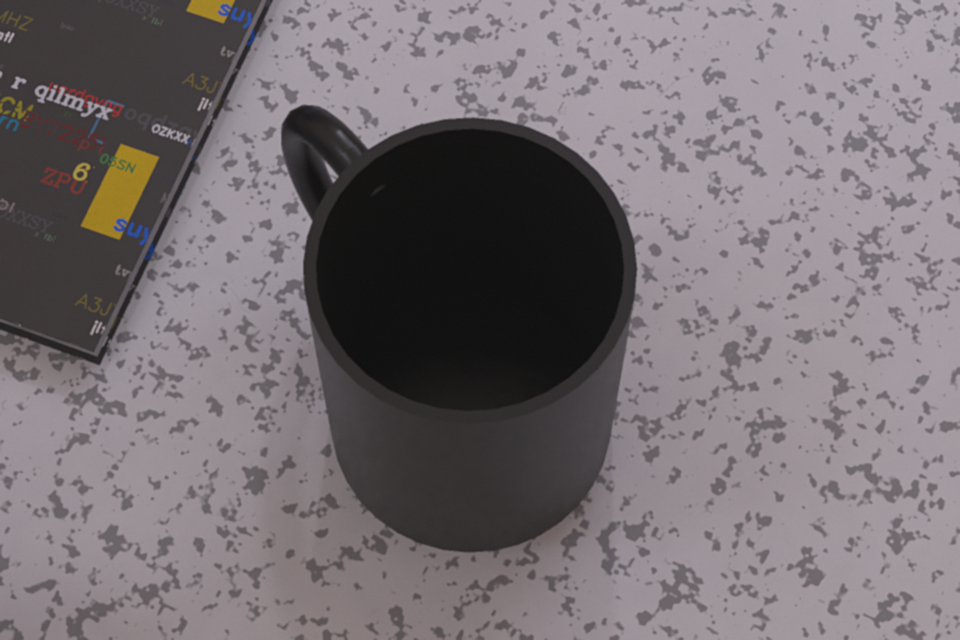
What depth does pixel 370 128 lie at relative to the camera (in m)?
0.622

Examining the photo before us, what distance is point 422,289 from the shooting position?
58.9 cm

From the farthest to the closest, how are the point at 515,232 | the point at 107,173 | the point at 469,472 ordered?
1. the point at 107,173
2. the point at 515,232
3. the point at 469,472

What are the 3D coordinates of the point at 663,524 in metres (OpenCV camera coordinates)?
(0.049, 0.055, 0.577)

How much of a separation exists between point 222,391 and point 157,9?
0.117 metres

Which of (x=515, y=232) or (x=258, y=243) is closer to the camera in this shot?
(x=515, y=232)

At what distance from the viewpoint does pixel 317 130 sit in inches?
20.59

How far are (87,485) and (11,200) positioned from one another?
0.084 m

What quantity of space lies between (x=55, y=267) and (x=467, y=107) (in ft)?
0.415

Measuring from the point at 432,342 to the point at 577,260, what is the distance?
6.3 cm

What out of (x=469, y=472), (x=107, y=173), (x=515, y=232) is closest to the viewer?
(x=469, y=472)

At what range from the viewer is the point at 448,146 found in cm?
51.5

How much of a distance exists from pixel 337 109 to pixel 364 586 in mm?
143

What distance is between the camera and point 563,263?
556 millimetres

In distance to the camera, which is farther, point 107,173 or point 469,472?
point 107,173

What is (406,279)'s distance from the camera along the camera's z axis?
57.8 centimetres

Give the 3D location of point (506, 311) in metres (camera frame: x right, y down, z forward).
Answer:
(0.007, -0.002, 0.596)

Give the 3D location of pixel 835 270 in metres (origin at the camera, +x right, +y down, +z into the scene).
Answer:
(0.100, -0.014, 0.605)

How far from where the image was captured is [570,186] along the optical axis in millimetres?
514

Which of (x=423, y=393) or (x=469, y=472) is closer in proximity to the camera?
(x=469, y=472)

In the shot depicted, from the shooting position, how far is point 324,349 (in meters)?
0.489

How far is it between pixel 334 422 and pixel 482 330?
68mm

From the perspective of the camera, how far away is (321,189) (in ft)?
1.864
